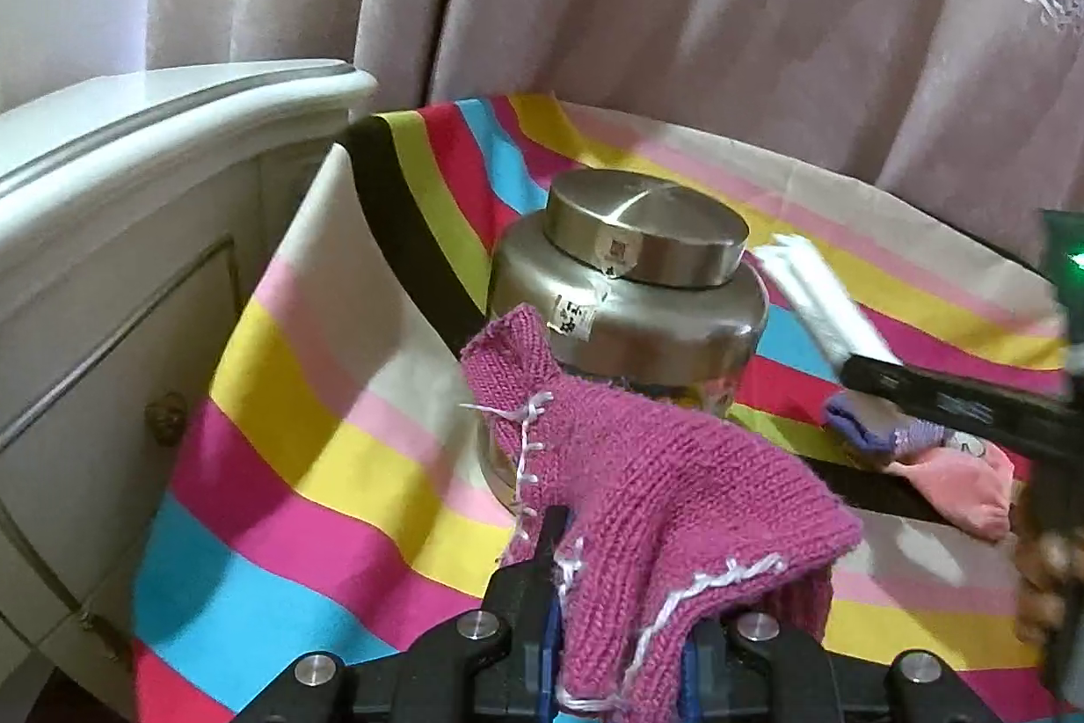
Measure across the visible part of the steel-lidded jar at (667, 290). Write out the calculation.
Actual span ≈ 12.8 cm
Opposite edges: (498, 241), (766, 319)
Span in pixels = √((766 − 498)² + (319 − 241)²) = 279 px
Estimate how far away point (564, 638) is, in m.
0.083
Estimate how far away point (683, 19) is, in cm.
42.2
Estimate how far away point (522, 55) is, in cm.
43.2
